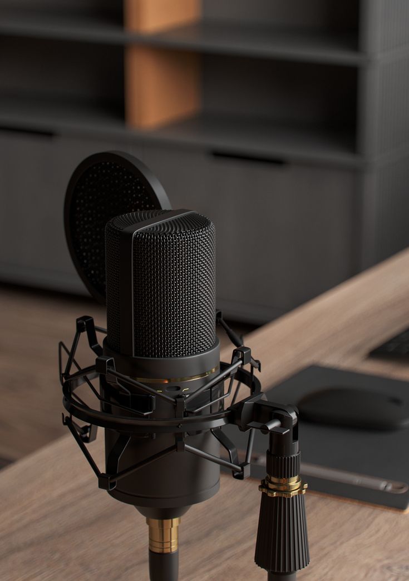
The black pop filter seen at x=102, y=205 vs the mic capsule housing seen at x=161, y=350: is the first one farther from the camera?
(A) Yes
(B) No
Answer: (A) Yes
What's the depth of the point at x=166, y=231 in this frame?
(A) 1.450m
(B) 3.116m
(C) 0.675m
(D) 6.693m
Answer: (C) 0.675m
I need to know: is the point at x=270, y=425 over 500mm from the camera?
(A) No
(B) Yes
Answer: (B) Yes
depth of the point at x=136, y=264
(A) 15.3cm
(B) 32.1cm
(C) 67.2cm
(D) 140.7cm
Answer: (C) 67.2cm
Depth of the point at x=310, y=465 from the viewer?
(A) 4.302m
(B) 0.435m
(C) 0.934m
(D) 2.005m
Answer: (C) 0.934m
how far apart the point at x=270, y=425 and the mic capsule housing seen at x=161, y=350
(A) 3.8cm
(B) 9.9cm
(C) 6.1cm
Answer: (C) 6.1cm
